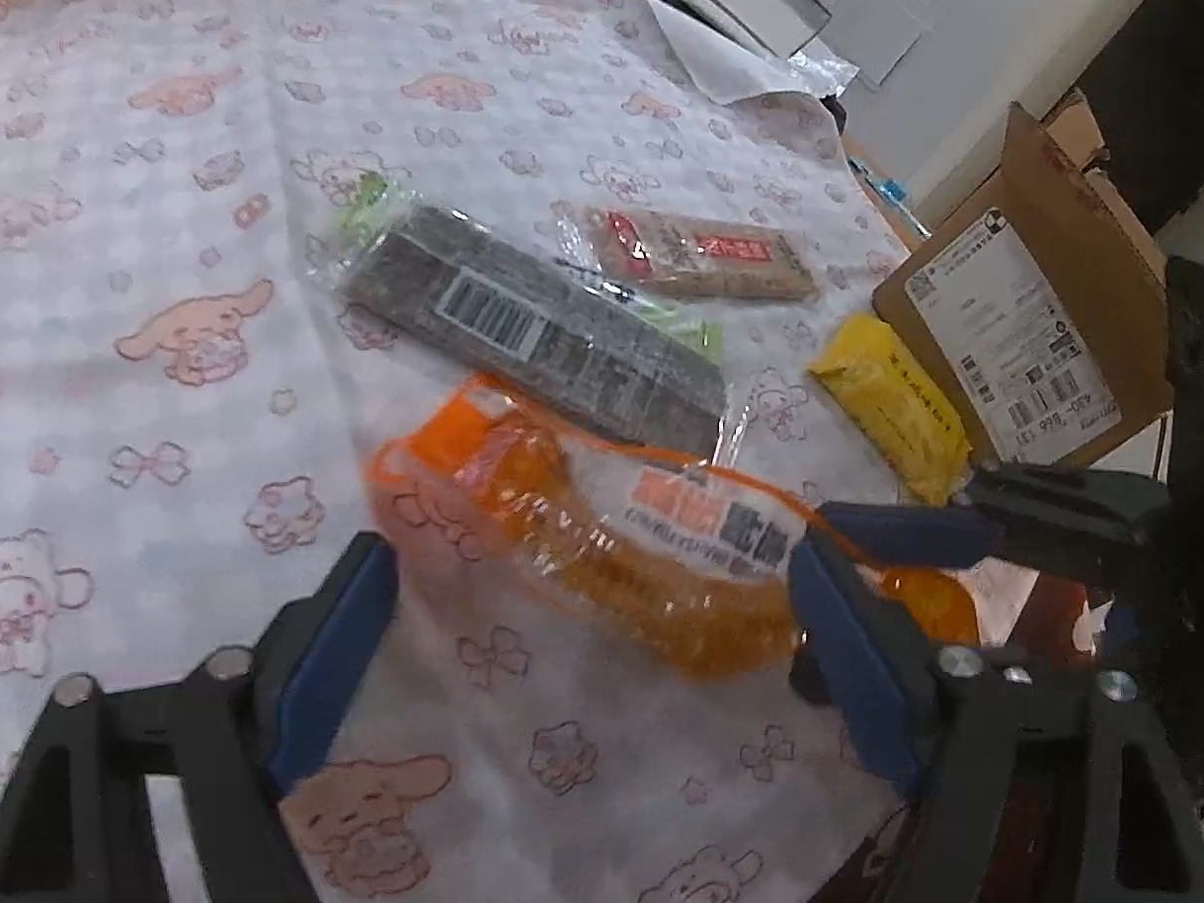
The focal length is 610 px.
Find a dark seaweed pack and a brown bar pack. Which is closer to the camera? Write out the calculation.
Dark seaweed pack: at (536, 331), depth: about 18.0 cm
Brown bar pack: at (705, 266), depth: about 25.2 cm
Comparison: 18.0 < 25.2
Closer: dark seaweed pack
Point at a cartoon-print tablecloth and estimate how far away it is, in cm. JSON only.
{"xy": [102, 203], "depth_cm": 14.7}
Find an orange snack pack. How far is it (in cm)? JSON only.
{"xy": [645, 546], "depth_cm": 15.2}
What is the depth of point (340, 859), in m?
0.087
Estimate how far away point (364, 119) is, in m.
0.226
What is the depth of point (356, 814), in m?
0.095
